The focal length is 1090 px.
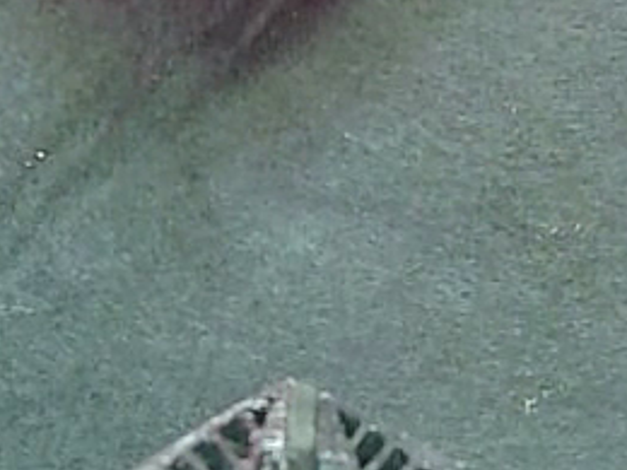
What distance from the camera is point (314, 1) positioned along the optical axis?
17.5 cm

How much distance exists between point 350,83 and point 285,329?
4.0 cm

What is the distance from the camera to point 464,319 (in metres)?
0.167

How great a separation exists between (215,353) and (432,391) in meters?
0.035

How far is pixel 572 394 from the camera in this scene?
162 millimetres

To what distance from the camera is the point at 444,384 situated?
16.7cm

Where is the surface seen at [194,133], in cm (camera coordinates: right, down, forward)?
(-1.9, -1.6, 17.9)

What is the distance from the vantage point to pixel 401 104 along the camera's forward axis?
6.73 inches

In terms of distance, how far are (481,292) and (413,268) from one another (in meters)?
0.011

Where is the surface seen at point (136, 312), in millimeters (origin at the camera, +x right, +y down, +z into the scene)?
(-29, 13, 180)

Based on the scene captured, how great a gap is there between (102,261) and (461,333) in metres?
0.060

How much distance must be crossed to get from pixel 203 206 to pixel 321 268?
0.073 ft

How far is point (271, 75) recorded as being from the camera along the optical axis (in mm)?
176

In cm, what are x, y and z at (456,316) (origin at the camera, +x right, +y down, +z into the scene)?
(2.2, 1.3, 16.7)

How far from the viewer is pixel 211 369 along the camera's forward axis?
176mm

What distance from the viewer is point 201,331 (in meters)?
0.177

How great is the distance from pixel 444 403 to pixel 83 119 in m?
0.075

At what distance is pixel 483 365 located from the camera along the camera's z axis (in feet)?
0.544
